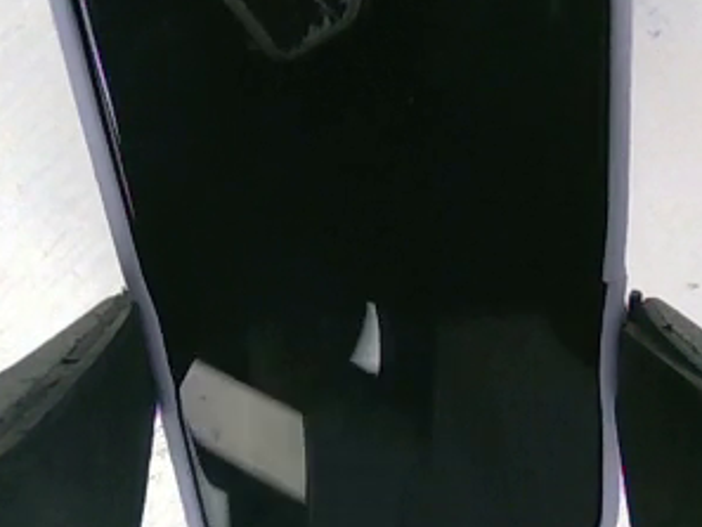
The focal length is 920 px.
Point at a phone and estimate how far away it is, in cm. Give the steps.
Pixel: (372, 230)
Edge pixels: (105, 197), (625, 75)
Size in the image = √((625 - 105)² + (197 - 75)²) = 534 px
Physical size ≈ 7.6 cm
Depth = focal length × physical size / size in the image = 920 × 7.6 / 534 = 13.1 cm
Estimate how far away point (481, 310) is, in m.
0.135
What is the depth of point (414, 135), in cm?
12.8
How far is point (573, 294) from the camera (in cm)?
13.5
